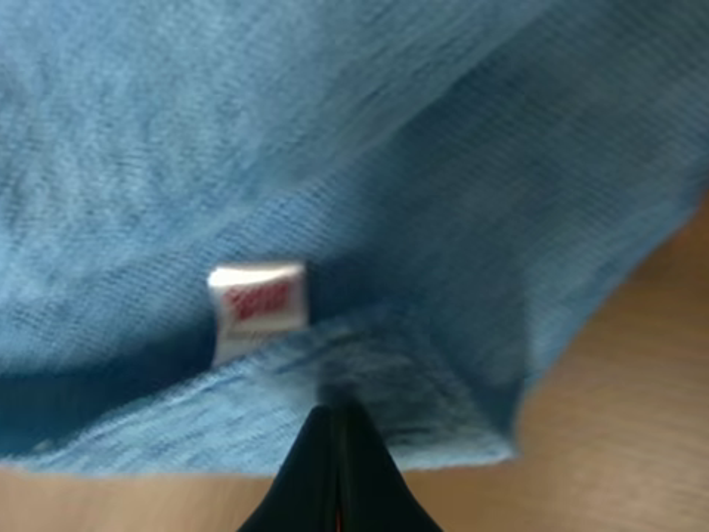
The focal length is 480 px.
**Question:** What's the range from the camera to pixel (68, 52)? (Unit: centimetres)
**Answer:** 8.6

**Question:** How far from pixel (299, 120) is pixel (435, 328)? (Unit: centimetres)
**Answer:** 6.0

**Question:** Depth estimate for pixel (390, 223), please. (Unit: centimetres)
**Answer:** 10.9

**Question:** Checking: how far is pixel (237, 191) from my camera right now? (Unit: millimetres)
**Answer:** 99

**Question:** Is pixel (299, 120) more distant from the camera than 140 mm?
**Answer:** No.

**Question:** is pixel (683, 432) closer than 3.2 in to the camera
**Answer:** No.

